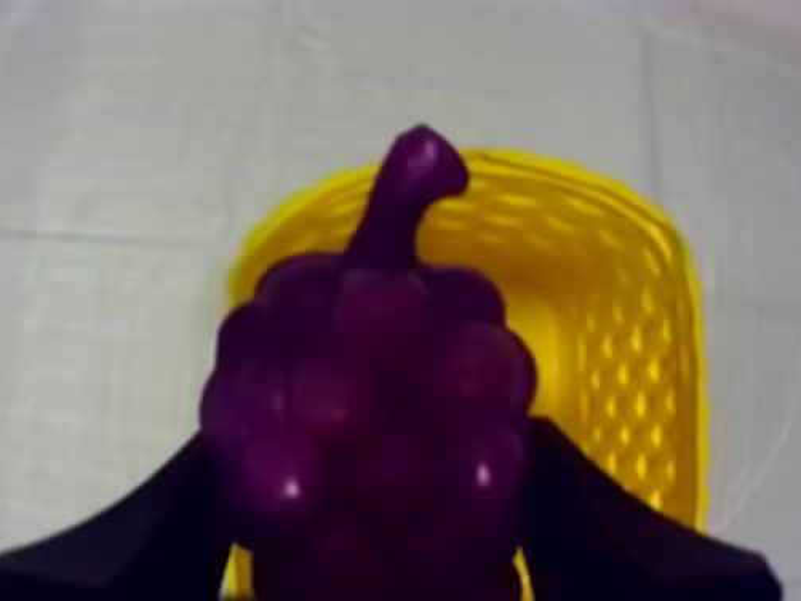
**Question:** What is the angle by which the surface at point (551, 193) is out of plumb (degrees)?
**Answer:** Roughly 12 deg

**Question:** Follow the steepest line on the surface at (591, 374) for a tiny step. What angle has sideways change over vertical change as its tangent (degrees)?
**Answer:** Roughly 14 deg

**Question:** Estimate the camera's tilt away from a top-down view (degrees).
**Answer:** Roughly 10 deg

